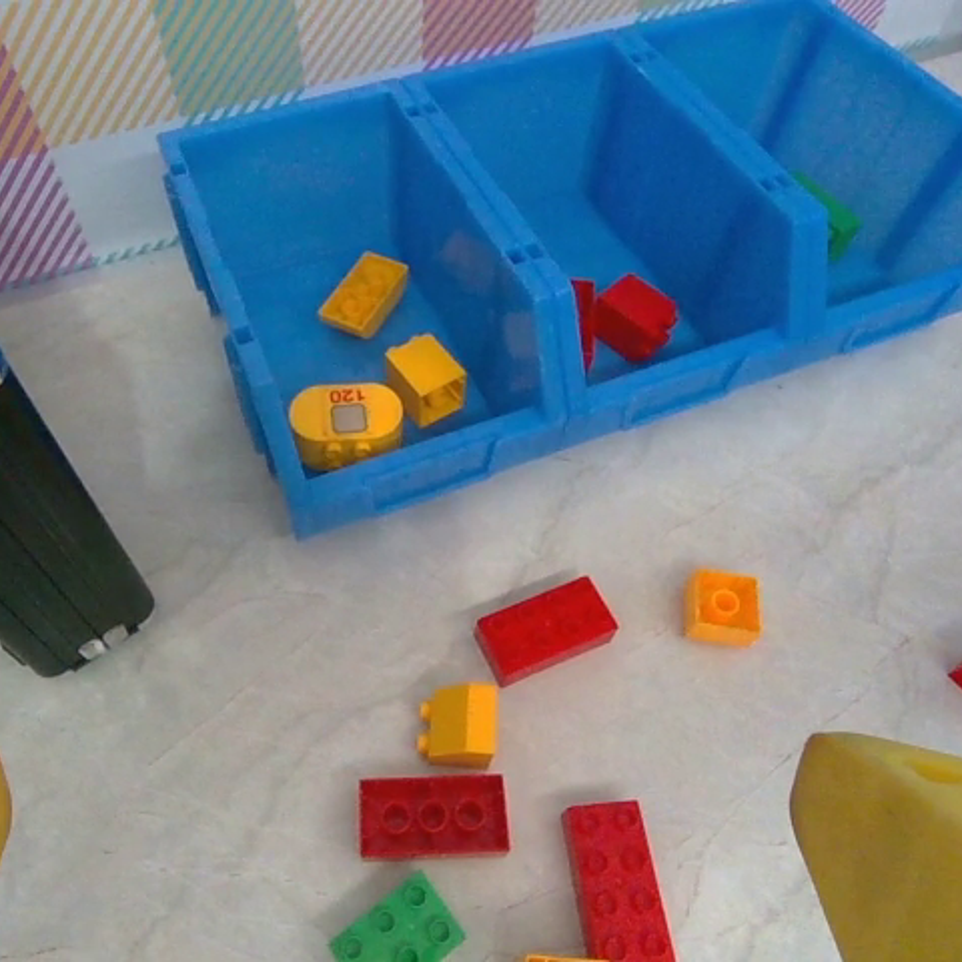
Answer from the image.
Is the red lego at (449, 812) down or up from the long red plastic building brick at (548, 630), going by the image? down
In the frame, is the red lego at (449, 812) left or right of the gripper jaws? right
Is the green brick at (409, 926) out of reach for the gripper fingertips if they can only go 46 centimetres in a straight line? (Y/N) N
